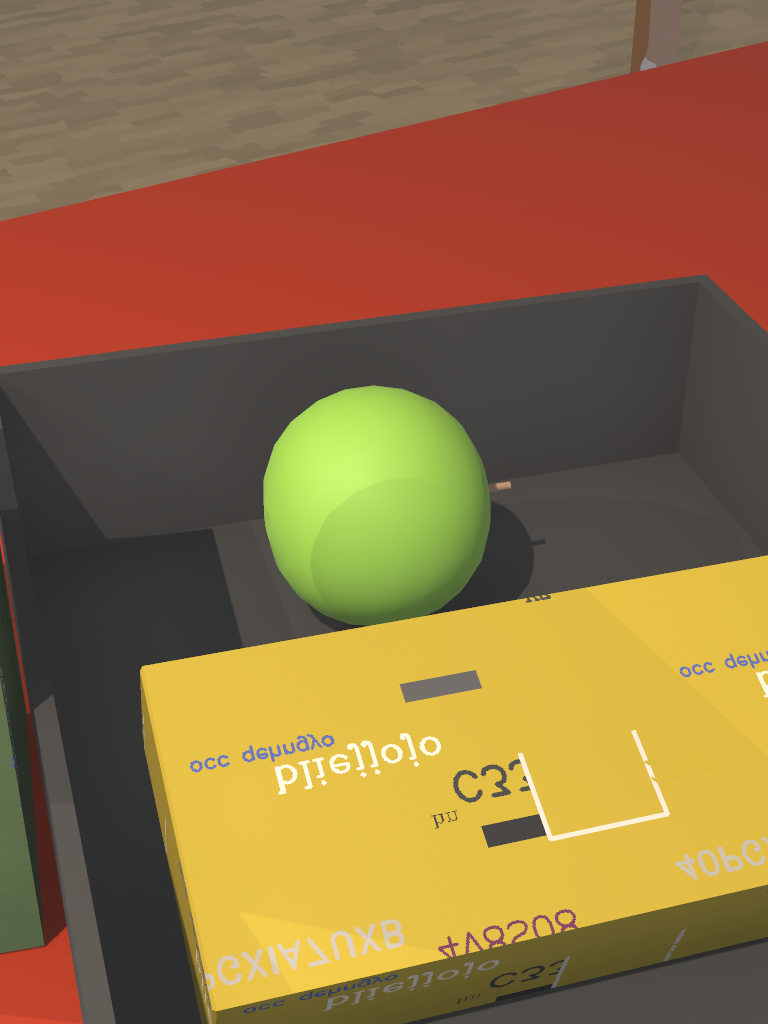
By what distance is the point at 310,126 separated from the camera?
136.77 inches

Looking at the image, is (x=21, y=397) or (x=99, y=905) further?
(x=21, y=397)

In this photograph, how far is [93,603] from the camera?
54.2 cm

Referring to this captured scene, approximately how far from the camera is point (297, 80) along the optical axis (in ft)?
12.197

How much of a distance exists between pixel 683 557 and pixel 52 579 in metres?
0.218

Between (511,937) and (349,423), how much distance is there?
177 mm

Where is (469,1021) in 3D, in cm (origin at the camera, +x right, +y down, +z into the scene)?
(2.1, 12.6, 40.1)

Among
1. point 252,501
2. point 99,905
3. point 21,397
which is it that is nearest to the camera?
point 99,905

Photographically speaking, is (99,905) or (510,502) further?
(510,502)

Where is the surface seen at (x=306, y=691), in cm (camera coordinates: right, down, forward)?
(-2.0, 4.5, 41.1)

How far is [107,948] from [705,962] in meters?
0.154

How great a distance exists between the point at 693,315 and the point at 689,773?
23.2cm

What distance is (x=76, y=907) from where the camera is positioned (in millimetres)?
336

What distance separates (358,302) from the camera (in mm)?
736

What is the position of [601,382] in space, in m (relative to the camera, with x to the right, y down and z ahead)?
(0.080, -0.047, 0.595)

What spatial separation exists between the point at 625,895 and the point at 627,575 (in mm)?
187

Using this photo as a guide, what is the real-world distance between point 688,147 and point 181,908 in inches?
24.33

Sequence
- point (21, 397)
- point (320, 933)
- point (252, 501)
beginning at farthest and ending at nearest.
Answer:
point (252, 501)
point (21, 397)
point (320, 933)

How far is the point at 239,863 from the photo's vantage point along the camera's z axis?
38.1cm

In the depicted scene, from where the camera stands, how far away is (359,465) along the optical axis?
19.13 inches

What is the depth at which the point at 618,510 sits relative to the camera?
0.590 metres

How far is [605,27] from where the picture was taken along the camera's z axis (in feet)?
13.295

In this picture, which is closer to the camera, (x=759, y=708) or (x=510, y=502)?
(x=759, y=708)
